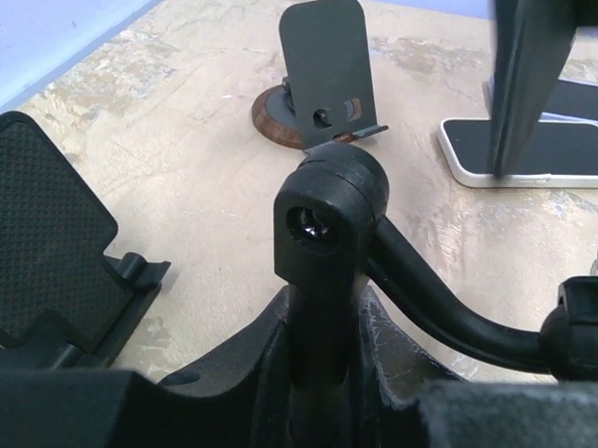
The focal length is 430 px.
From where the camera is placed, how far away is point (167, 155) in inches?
12.71

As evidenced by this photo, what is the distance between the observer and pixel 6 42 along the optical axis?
0.39m

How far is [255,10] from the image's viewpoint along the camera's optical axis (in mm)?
516

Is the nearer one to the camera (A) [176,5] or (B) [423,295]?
(B) [423,295]

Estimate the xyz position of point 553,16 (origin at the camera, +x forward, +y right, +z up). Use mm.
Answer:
(131, 83, 68)

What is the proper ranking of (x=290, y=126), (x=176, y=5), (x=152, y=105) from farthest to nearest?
1. (x=176, y=5)
2. (x=152, y=105)
3. (x=290, y=126)

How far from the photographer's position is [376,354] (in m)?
0.09

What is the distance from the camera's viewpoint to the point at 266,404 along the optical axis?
0.296ft

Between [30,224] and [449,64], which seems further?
[449,64]

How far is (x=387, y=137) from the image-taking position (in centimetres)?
34.6

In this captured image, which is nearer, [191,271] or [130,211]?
[191,271]

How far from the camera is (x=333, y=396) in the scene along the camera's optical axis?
4.53 inches

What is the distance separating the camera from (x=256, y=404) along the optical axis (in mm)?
82

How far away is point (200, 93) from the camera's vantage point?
1.255 feet

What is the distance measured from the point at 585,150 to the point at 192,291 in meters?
0.31

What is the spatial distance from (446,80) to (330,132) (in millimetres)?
169

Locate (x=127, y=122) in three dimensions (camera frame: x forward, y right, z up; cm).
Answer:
(35.1, -13.1, 7.9)

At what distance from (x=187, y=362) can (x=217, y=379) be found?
149mm

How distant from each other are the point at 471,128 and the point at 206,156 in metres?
0.21

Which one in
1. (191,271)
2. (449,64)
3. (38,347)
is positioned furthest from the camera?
(449,64)

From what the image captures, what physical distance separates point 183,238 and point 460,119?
0.24 m

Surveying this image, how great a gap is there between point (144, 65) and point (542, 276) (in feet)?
1.24

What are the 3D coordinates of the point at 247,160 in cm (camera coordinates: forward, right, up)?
(32.1, -3.6, 4.6)
